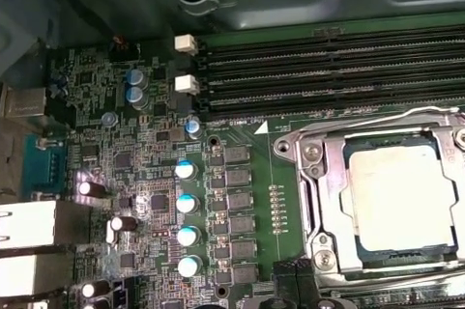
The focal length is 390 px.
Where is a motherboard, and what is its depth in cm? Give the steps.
Pixel: (199, 184)
Edge pixels: (295, 27), (318, 280)
Apparent size = sqrt((318 - 295)**2 + (280 - 27)**2) = 254 px
Physical size ~ 12.0 cm
Distance from the camera = focal length * physical size / apparent size = 390 * 12.0 / 254 = 18.4 cm
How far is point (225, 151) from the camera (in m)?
0.172
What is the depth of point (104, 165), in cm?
17.9
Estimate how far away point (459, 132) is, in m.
0.172
